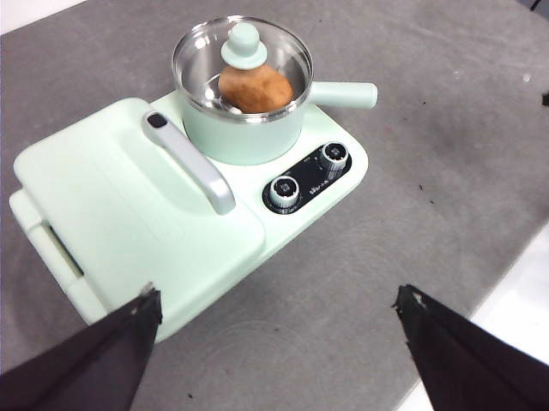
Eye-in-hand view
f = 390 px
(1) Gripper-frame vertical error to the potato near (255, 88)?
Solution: up by 0.04 metres
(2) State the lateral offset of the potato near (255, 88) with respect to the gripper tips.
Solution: left by 0.03 metres
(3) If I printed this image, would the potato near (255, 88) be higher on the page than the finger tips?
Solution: yes
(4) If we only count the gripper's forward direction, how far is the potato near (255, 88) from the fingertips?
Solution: 0.34 metres
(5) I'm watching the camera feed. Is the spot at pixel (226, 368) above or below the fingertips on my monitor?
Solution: below
